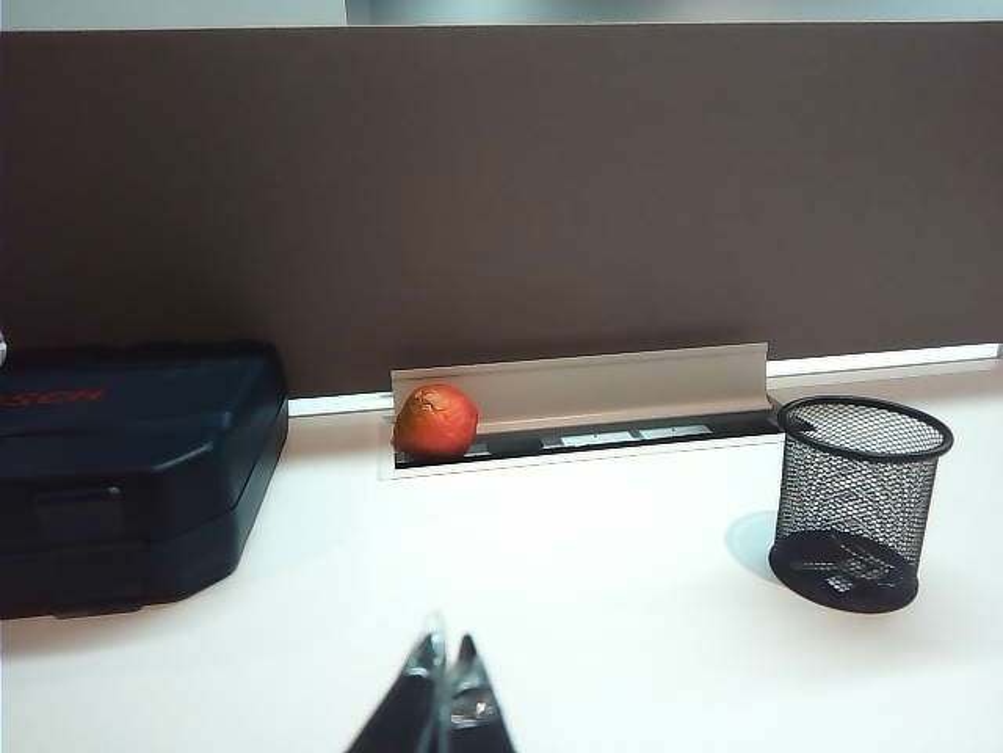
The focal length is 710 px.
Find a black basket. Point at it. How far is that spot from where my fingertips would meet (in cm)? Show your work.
Where the fingertips would meet: at (445, 663), depth ≈ 9.5 cm
Black basket: at (862, 455), depth ≈ 37.3 cm
Ahead = object depth − fingertip depth = 37.3 − 9.5 = 27.8 cm
Right of the fingertips ≈ 19.1 cm
Down from the fingertips ≈ 0.2 cm
Straight-line distance = √(ahead² + right² + down²) = √(27.8² + 19.1² + 0.2²) = 33.7 cm
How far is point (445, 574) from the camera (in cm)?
44.8
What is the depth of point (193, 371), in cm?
56.1
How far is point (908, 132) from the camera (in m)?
0.678
